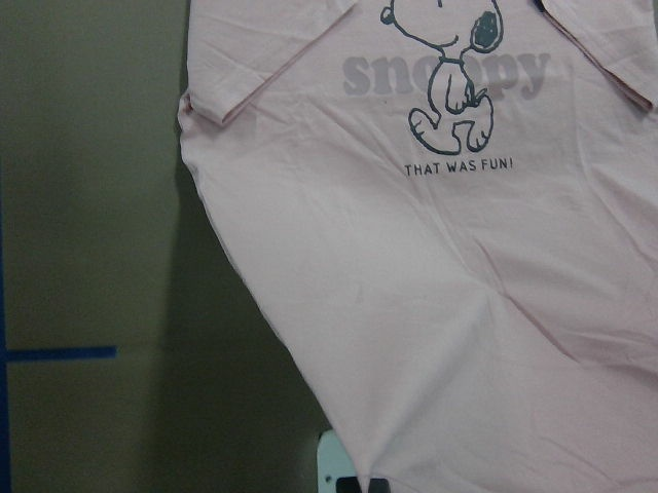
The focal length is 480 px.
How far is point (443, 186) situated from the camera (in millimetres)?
422

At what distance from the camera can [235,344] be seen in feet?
1.352

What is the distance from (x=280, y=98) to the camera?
0.397 meters

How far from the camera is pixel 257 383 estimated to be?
413mm

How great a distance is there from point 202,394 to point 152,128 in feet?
0.754

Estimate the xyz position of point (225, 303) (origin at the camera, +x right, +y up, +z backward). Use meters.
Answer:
(-0.089, -0.047, -0.412)

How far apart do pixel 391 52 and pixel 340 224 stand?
16.3 cm

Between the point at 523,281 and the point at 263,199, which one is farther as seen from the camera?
the point at 523,281

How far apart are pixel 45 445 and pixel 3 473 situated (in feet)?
0.122

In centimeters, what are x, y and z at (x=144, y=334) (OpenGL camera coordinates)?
(-15.9, -7.3, -41.0)

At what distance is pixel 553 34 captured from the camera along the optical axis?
444 mm

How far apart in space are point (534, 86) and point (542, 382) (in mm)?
262

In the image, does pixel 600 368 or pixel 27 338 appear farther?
pixel 600 368

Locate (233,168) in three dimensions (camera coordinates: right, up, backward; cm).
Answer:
(-7.7, 6.5, -38.5)

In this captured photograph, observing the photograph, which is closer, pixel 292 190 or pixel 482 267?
pixel 292 190

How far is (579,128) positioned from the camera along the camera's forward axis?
443 millimetres

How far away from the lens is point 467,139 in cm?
42.5

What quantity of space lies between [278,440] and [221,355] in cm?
8.7

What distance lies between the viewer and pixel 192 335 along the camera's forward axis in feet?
1.352

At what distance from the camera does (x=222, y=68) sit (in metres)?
0.396

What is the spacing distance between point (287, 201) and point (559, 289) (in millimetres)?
253
